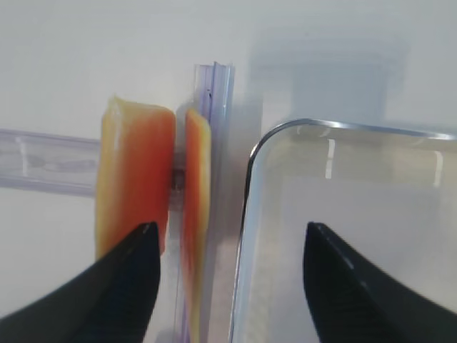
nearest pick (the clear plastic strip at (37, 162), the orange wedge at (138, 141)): the orange wedge
